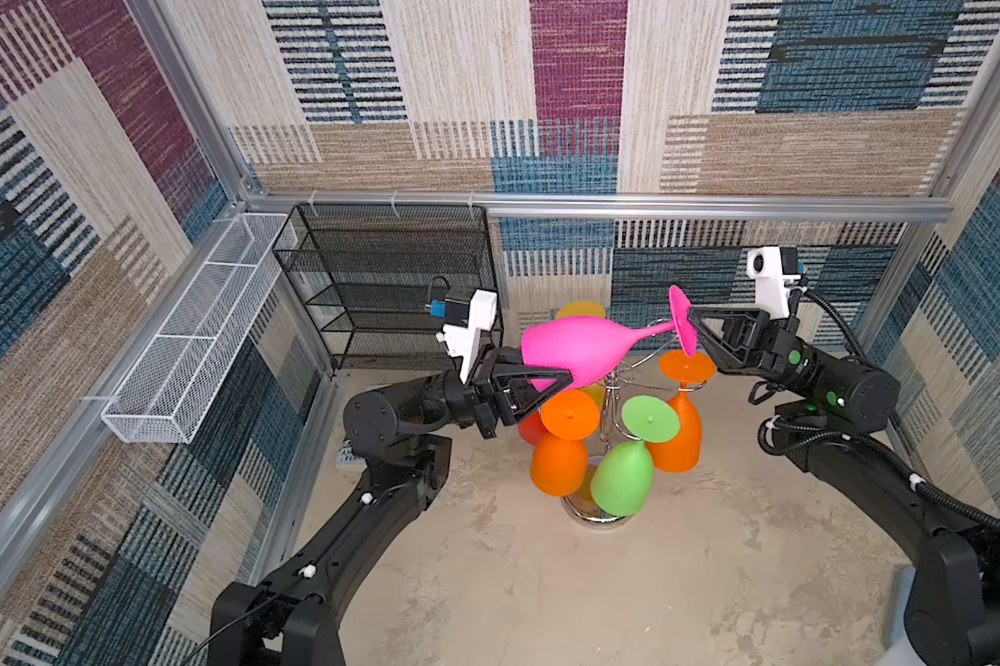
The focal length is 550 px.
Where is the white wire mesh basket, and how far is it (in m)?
(164, 398), 0.713 m
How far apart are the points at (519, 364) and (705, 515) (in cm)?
55.6
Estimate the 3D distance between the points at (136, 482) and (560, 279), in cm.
76.9
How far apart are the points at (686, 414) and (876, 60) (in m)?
0.60
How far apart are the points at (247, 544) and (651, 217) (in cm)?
92.5
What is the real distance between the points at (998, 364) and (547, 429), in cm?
72.2
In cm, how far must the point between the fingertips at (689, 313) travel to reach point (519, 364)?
18.8
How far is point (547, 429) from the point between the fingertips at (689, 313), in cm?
22.0
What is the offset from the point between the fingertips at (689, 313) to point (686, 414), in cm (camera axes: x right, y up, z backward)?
3.9, -11.0, -20.1
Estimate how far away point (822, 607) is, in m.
0.88
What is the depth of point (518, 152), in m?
0.92
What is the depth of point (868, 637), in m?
0.85
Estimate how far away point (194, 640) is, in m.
0.82
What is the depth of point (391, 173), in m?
0.94
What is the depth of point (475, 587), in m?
0.91
